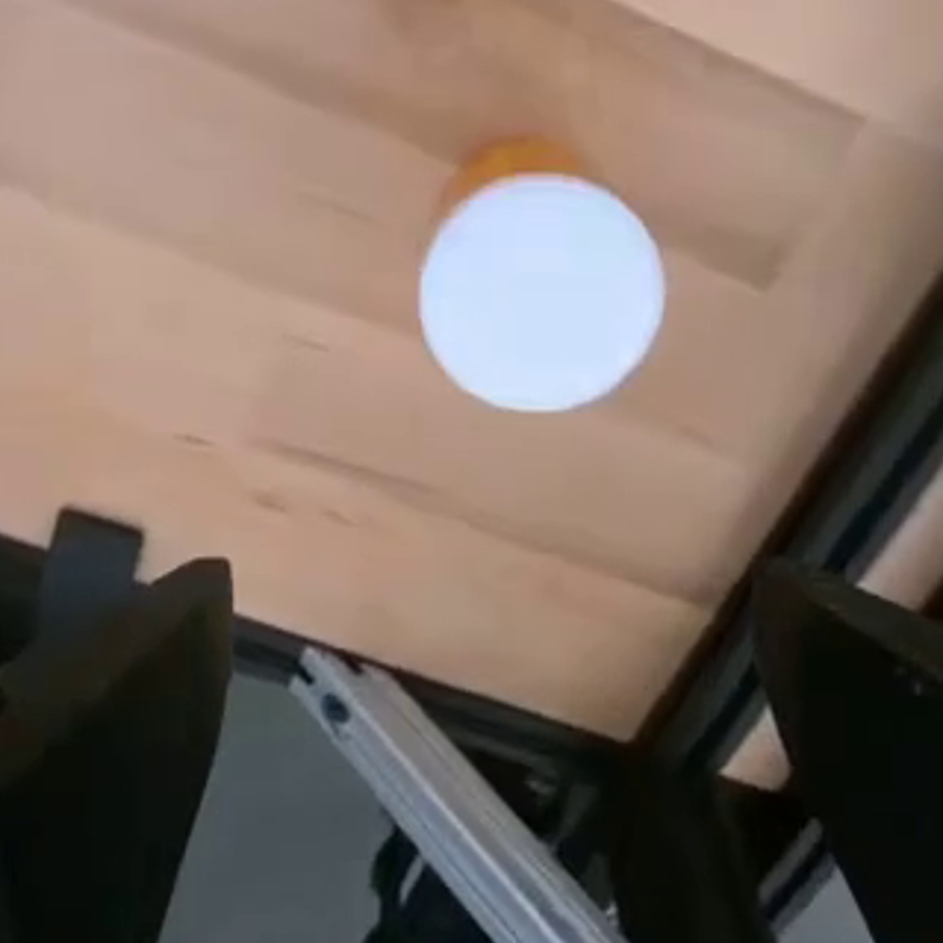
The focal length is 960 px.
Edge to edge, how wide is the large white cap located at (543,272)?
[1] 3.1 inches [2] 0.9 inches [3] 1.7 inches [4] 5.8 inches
[3]
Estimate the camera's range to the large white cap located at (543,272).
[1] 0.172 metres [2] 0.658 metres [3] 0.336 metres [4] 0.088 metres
[1]
